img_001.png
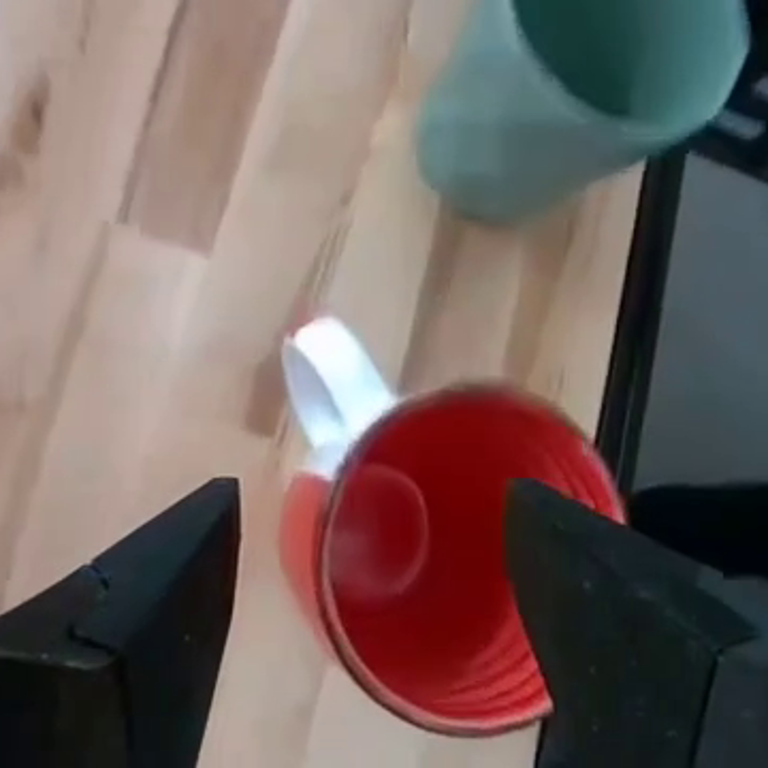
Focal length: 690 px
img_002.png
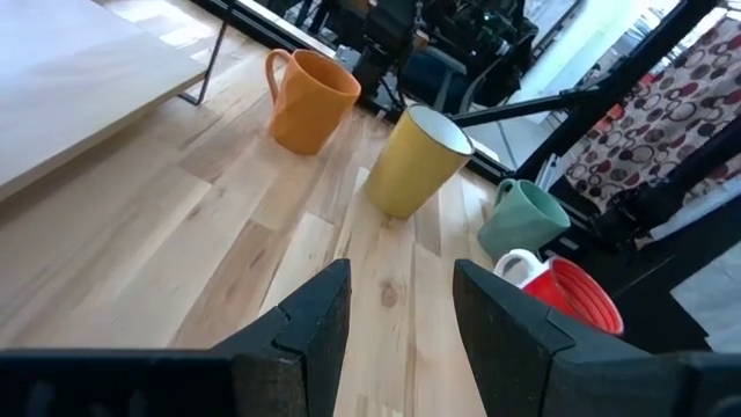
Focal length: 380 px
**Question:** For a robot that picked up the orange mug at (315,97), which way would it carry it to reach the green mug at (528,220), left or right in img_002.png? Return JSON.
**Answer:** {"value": "right"}

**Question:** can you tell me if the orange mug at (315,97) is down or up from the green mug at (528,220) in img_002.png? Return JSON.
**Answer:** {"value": "up"}

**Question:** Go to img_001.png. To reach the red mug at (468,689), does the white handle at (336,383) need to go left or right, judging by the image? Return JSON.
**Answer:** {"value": "right"}

